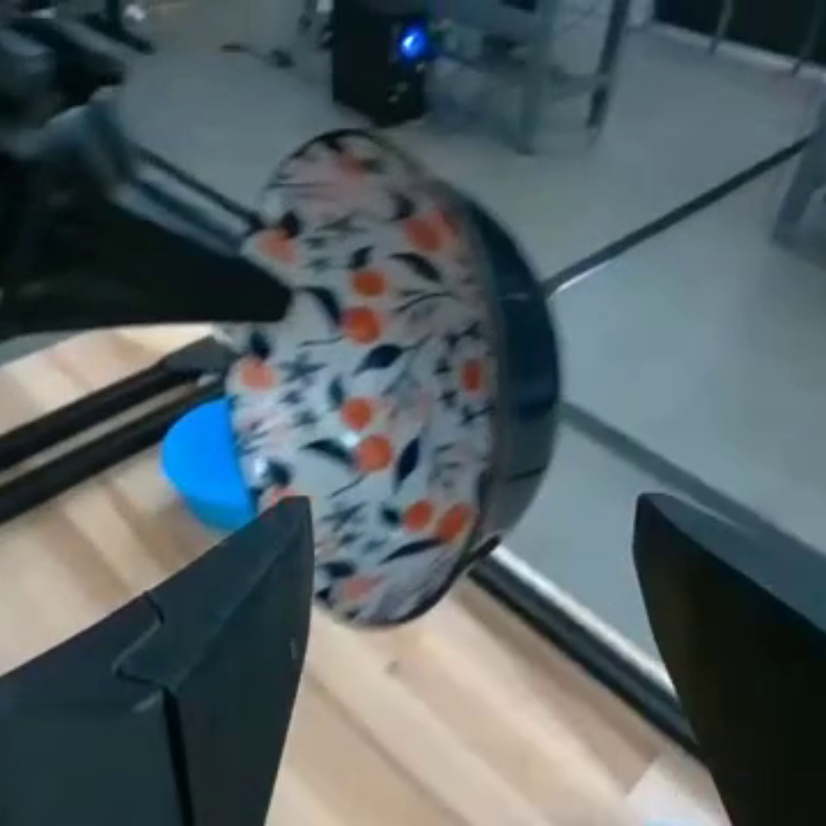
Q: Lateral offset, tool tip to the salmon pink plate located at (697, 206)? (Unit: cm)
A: no salmon pink plate in view
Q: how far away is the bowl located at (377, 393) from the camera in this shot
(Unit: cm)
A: 23.7 cm
